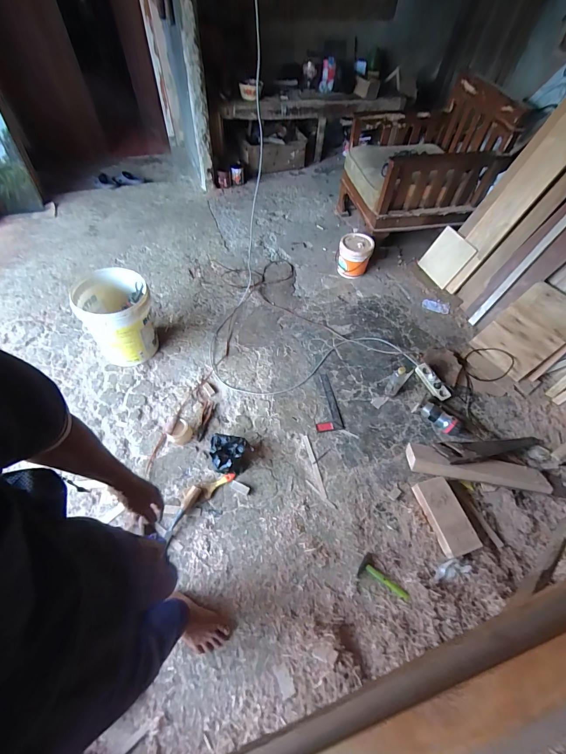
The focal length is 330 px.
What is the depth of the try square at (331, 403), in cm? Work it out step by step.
Edges: (322, 374), (331, 431)
Physical size ≈ 27.1 cm
Size in the image = √((331 - 322)² + (431 - 374)²) = 58 px
Depth = focal length × physical size / size in the image = 330 × 27.1 / 58 = 154.2 cm
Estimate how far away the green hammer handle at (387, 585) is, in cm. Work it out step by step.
Edges: (366, 565), (409, 600)
Physical size ≈ 18.9 cm
Size in the image = √((409 - 366)² + (600 - 565)²) = 55 px
Depth = focal length × physical size / size in the image = 330 × 18.9 / 55 = 113.4 cm
